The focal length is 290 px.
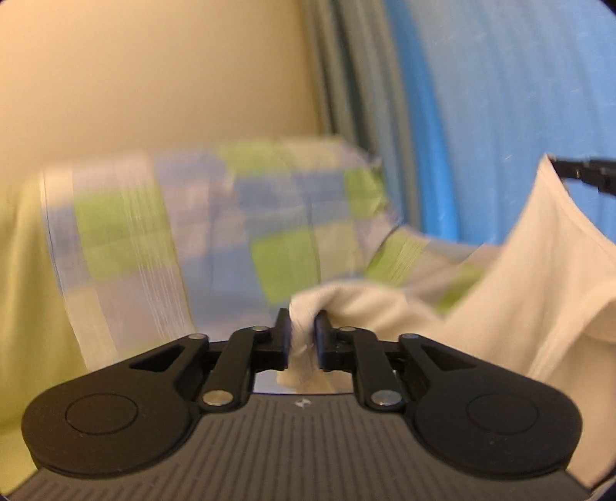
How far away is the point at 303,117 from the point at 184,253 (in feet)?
2.35

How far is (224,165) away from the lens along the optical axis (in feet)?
1.85

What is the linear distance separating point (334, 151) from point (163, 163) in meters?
0.46

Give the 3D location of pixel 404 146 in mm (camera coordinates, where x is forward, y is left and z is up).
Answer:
(790, -302, 298)

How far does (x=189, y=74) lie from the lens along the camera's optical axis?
683 mm

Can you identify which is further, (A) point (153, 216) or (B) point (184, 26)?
(B) point (184, 26)

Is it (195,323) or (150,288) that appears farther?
(195,323)

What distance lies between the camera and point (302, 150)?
70.5cm

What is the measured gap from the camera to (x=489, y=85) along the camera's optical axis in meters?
0.55

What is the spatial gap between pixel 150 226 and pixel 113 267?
9.4 cm

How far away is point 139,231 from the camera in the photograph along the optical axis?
0.42 metres

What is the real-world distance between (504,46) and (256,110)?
0.78m

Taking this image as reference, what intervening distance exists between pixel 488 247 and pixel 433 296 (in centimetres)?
18.4

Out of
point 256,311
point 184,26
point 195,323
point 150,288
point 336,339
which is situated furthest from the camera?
point 184,26

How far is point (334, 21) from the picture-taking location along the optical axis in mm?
772

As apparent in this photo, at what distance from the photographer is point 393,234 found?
790mm

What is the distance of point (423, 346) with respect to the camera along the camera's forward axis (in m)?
0.09

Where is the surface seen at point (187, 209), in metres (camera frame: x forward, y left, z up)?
(0.481, 0.209, 0.065)

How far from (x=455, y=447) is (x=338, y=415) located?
0.03 metres

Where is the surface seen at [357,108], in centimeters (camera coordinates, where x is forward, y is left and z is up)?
(87.4, -17.9, 46.1)

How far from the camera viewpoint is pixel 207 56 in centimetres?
70.3

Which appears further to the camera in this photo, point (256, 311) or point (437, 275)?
point (437, 275)

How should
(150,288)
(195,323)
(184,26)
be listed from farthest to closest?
(184,26) → (195,323) → (150,288)
